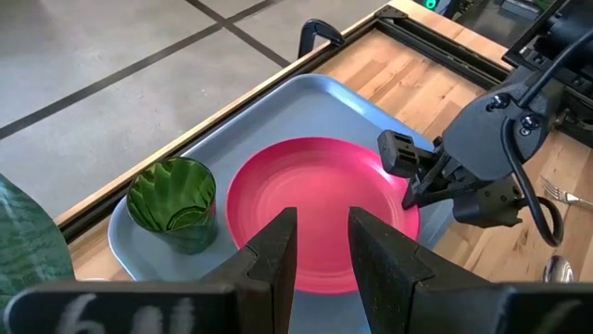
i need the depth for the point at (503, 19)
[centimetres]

~237.9 centimetres

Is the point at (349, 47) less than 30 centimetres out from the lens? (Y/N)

N

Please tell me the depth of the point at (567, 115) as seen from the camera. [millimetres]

~575 millimetres

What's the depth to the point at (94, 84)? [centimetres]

~166.7 centimetres

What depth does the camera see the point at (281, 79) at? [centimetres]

~56.9 centimetres

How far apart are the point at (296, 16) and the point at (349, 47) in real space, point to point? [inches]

~73.7 inches

